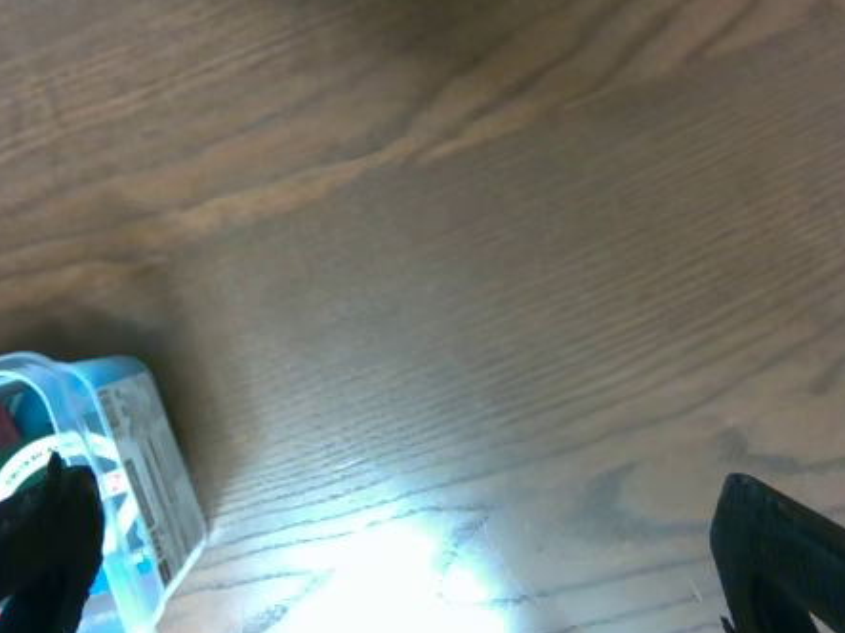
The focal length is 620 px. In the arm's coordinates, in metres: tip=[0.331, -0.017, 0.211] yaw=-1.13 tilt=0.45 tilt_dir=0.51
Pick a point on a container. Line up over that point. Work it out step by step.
Container: at (88, 401)
Where the gripper would land: (423, 370)
Gap right in the image ~ -0.136 m
Gap up in the image ~ -0.008 m
Image right, in the arm's axes = (cos(yaw), sin(yaw)) = (cos(-1.13), sin(-1.13)) = (0.427, -0.904)
Image up, in the arm's axes = (-sin(yaw), cos(yaw)) = (0.904, 0.427)
Move = gap right * image right + gap up * image up = -0.136 * (0.427, -0.904) + (-0.008) * (0.904, 0.427) = (-0.065, 0.120) m
New position = tip + move = (0.331, -0.017) + (-0.065, 0.120) = (0.266, 0.103) m
Distance to move = sqrt((-0.065)**2 + 0.120**2) = 0.136 m
Lined up already (within 0.02 m)? 0.136 >= 0.02, so no
